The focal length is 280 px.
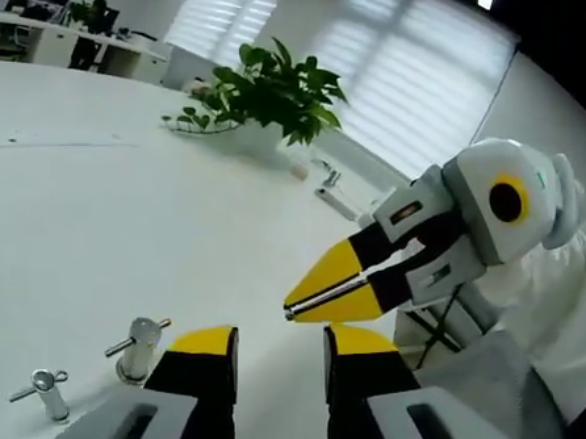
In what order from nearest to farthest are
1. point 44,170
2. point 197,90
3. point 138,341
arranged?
point 138,341 → point 44,170 → point 197,90

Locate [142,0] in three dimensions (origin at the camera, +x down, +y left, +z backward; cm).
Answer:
(-387.1, 261.7, -323.1)

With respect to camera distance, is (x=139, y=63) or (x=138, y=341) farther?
(x=139, y=63)

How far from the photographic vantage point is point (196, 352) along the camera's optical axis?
0.081 m

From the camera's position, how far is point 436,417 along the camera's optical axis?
5.0cm

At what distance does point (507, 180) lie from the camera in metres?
0.114

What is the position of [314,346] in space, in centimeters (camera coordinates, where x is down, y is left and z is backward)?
(14.8, -2.7, -30.0)

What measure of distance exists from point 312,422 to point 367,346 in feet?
0.606

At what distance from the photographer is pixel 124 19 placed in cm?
337.1

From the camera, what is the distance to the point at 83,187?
28.4 cm

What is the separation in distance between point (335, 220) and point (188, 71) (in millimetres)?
1309

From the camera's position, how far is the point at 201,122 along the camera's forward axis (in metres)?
0.622

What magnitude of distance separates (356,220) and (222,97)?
0.534 m

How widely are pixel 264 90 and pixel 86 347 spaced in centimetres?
73.2

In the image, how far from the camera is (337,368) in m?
0.079

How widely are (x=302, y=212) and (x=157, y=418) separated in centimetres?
61.7

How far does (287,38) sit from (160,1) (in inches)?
106.48

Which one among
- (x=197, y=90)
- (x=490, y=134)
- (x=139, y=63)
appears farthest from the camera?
(x=139, y=63)

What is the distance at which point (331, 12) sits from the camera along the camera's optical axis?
2.213 m

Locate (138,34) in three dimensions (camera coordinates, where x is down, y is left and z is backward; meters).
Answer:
(-2.342, 1.939, -2.552)

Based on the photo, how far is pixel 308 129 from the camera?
83.9 centimetres

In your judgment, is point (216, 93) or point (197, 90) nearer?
point (216, 93)
